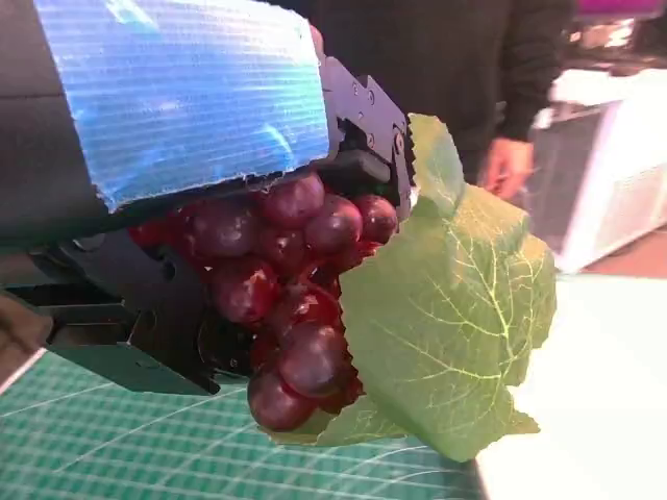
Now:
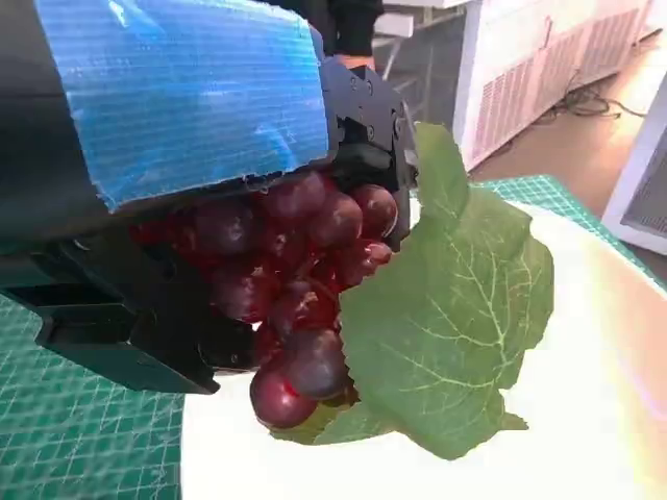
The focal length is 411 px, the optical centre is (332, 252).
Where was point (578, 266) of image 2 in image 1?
out of view
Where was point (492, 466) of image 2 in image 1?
out of view
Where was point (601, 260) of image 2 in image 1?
out of view
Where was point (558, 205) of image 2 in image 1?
out of view
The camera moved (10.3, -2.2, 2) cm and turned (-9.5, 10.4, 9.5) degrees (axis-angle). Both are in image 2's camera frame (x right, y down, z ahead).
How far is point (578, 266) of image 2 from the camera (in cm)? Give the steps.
In image 1: out of view, so can't triangulate
Depth by eye ~ 24.9 cm
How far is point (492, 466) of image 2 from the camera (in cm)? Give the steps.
In image 1: out of view, so can't triangulate
Depth by eye ~ 21.2 cm
